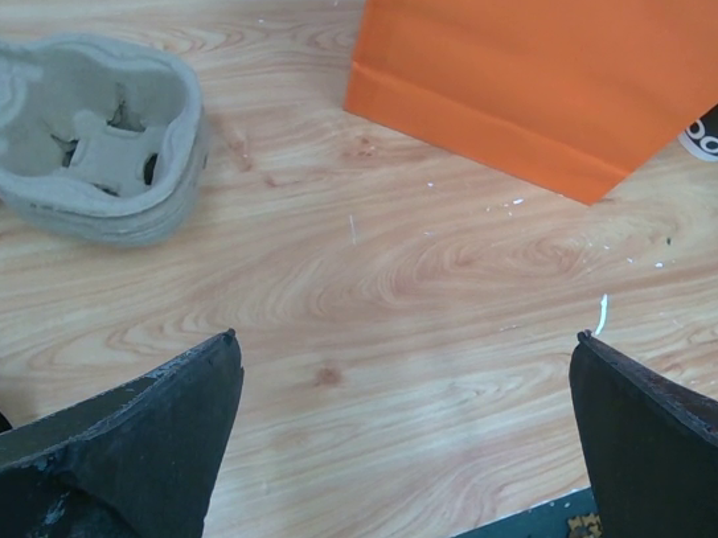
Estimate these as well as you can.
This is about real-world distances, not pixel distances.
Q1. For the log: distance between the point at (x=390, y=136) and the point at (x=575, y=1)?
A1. 17.6 cm.

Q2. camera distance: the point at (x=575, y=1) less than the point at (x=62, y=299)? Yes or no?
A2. Yes.

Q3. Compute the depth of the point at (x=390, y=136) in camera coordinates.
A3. 43.6 cm.

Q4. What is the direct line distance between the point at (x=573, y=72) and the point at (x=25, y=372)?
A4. 36.5 cm.

